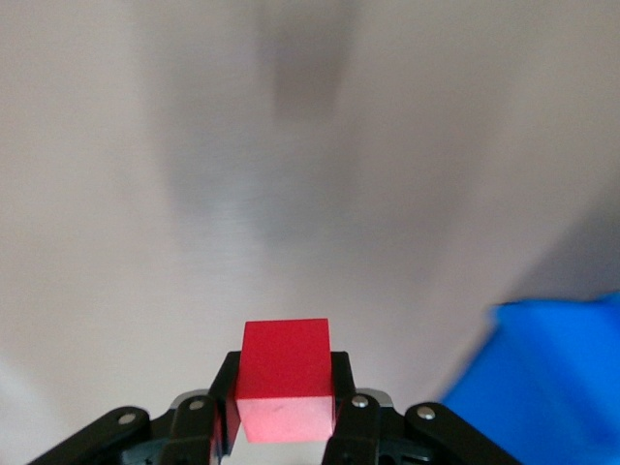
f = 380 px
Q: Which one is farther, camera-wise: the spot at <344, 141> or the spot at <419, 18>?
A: spot at <344, 141>
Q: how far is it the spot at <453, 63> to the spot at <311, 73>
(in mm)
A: 85
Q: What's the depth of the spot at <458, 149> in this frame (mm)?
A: 257
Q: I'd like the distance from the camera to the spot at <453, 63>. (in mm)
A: 220
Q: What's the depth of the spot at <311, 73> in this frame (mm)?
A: 214
